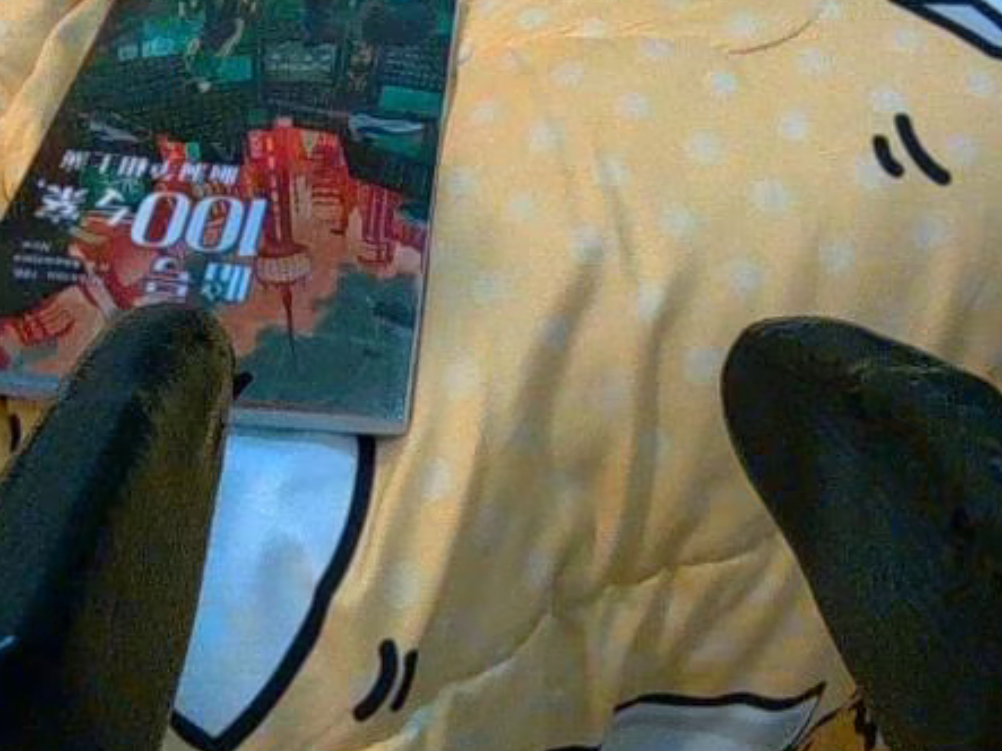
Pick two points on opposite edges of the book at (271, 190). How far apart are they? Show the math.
Actual size ≈ 14.5 cm
Endpoints: (31, 162), (431, 210)
Size in pixels = √((431 − 31)² + (210 − 162)²) = 403 px
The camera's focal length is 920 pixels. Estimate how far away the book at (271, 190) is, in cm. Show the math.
Depth = focal length × actual size / size in pixels = 920 × 14.5 / 403 = 33.1 cm
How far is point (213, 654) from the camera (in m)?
0.252
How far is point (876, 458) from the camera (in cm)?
7.7
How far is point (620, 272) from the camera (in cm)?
28.1
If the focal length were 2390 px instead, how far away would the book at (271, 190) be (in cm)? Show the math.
Depth = focal length × actual size / size in pixels = 2390 × 14.5 / 403 = 86.0 cm
